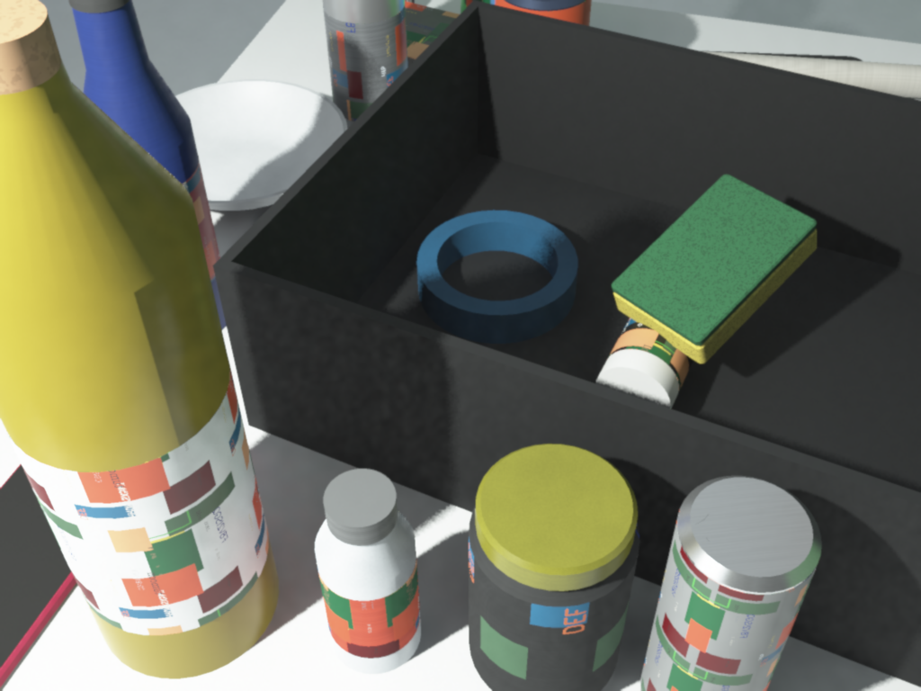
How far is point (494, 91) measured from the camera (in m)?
0.752

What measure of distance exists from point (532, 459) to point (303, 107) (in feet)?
1.473

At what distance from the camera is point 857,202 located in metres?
0.683

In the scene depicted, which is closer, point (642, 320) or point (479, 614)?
point (479, 614)

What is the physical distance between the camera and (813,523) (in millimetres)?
403

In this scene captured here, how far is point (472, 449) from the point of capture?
532 mm

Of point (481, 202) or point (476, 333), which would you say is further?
point (481, 202)

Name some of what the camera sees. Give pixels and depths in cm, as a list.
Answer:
- bowl (258, 138): 80.9 cm
- sponge (715, 266): 58.9 cm

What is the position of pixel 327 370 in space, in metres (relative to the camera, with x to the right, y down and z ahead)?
(-0.067, 0.012, 0.543)

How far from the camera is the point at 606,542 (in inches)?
16.50

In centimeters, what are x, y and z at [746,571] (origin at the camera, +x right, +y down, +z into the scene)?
(10.2, 8.1, 38.6)

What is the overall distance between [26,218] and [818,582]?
0.360 m

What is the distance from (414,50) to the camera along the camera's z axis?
2.812 feet

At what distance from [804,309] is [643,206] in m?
0.138

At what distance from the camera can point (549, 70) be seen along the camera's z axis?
72.1 cm

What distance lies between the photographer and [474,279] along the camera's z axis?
696 millimetres

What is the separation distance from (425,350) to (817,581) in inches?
8.05
